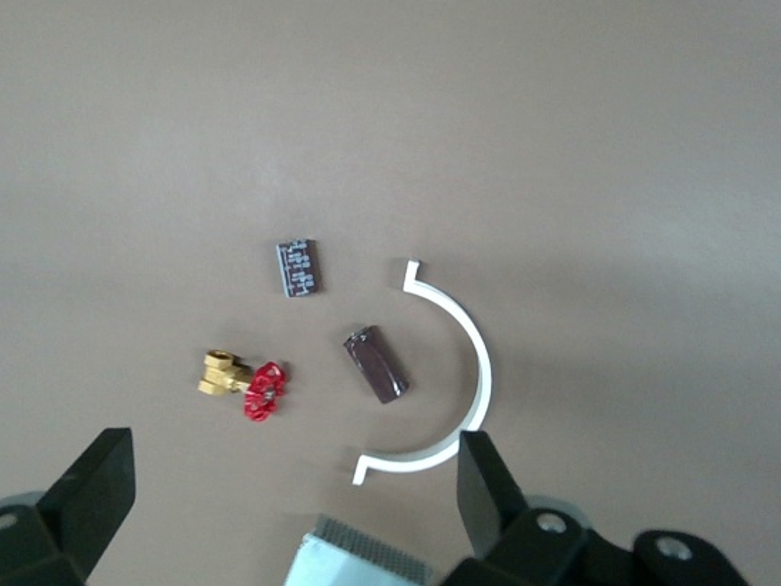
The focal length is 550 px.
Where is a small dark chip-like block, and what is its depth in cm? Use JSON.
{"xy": [298, 268], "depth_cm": 46.8}
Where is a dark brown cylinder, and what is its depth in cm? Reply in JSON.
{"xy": [376, 367], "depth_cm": 45.8}
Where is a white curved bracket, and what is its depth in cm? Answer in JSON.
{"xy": [485, 384], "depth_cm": 45.3}
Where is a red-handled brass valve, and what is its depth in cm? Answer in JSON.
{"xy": [242, 383], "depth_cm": 48.0}
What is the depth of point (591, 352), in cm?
45.7
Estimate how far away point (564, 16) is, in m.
0.449
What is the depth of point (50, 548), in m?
0.095
